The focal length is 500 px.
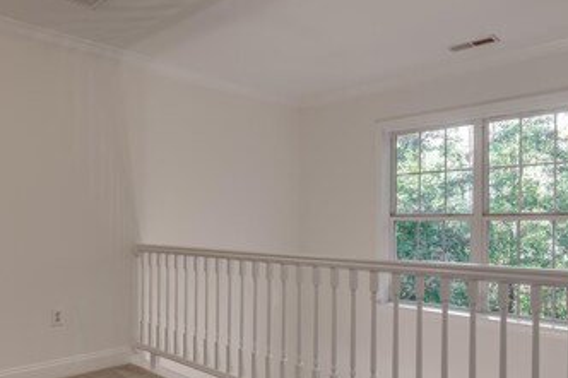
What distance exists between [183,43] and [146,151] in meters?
0.87

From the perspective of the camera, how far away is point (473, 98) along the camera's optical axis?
393 cm

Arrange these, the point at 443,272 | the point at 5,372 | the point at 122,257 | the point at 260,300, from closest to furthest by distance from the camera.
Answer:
the point at 443,272 → the point at 5,372 → the point at 122,257 → the point at 260,300

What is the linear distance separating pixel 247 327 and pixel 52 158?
2258 mm

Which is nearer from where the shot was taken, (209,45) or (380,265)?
(380,265)

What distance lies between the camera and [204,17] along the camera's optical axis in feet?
10.8

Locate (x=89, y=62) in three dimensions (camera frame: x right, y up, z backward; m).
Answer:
(-1.39, 0.90, -3.69)

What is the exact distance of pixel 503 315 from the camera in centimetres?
190

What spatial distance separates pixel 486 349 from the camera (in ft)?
11.8

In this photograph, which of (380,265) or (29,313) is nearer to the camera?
(380,265)

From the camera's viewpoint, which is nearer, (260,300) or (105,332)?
(105,332)

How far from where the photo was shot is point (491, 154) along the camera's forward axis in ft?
12.9

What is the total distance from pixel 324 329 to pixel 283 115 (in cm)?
216

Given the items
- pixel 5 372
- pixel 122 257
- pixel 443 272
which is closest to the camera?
pixel 443 272

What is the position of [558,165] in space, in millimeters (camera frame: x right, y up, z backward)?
(1956, 160, -3592)

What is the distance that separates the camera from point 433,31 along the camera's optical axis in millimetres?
3400

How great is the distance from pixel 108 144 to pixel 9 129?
668 mm

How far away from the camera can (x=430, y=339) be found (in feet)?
12.8

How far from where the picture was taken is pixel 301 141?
17.2ft

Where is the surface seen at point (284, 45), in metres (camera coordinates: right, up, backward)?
(0.01, 1.03, -3.73)

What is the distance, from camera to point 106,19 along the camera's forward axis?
10.8 feet

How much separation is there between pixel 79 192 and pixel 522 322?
129 inches

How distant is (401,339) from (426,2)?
2.55 meters
